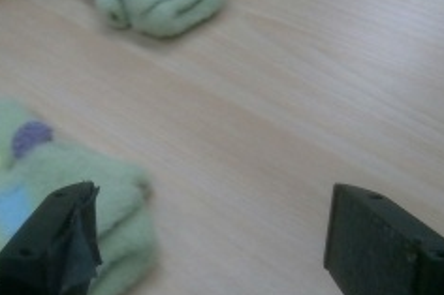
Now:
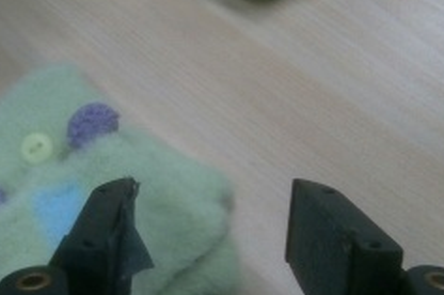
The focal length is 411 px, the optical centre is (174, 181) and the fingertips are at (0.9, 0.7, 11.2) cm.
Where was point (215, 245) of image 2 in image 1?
[131, 213]
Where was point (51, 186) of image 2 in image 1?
[1, 188]
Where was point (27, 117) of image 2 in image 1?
out of view
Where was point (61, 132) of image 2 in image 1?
[7, 147]
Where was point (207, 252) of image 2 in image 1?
[125, 219]
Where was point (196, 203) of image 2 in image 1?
[114, 185]
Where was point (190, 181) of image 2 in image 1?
[111, 172]
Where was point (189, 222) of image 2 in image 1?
[108, 198]
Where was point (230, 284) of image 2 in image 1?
[146, 244]
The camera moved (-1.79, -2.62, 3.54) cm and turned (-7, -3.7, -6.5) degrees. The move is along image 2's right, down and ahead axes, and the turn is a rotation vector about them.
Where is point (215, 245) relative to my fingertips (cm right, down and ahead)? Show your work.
In image 1: (131, 213)
Lens distortion: small
Without the rotation = (131, 213) rotated by (7, 3.7, 6.5) degrees = (157, 159)
Shift in y = 159 - 245 = -86 px
Pixels from centre = 159 - 181 = -22 px
Depth = (focal length · move down - pixels from centre · move ahead) / shift = (411 · (-2.62) - (-22) · 3.54) / (-86) = (-1076.82 - (-77.88)) / (-86) = -998.94 / (-86) = 11.6 cm
Right of the camera = (x - centre x) · depth / focal length = (215 - 174) · 11.6 / 411 = 1.2 cm
Down from the camera = (y - centre y) · depth / focal length = (245 - 181) · 11.6 / 411 = 1.8 cm
Offset = (right, down, depth) - fingertips = (1.2, 1.8, 11.6) - (0.9, 0.7, 11.2) = (0.3, 1.1, 0.4) cm
Would closing now pinch that exact spot? maybe
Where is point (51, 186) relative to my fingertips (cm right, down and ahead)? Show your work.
In image 1: (1, 188)
Lens distortion: small
Without the rotation = (1, 188) rotated by (7, 3.7, 6.5) degrees = (33, 120)
Shift in y = 120 - 186 = -66 px
Pixels from centre = 120 - 181 = -61 px
Depth = (focal length · move down - pixels from centre · move ahead) / shift = (411 · (-2.62) - (-61) · 3.54) / (-66) = (-1076.82 - (-215.94)) / (-66) = -860.88 / (-66) = 13.0 cm
Right of the camera = (x - centre x) · depth / focal length = (51 - 174) · 13.0 / 411 = -3.9 cm
Down from the camera = (y - centre y) · depth / focal length = (186 - 181) · 13.0 / 411 = 0.2 cm
Offset = (right, down, depth) - fingertips = (-3.9, 0.2, 13.0) - (0.9, 0.7, 11.2) = (-4.8, -0.5, 1.8) cm
Would closing now pinch that exact spot? no
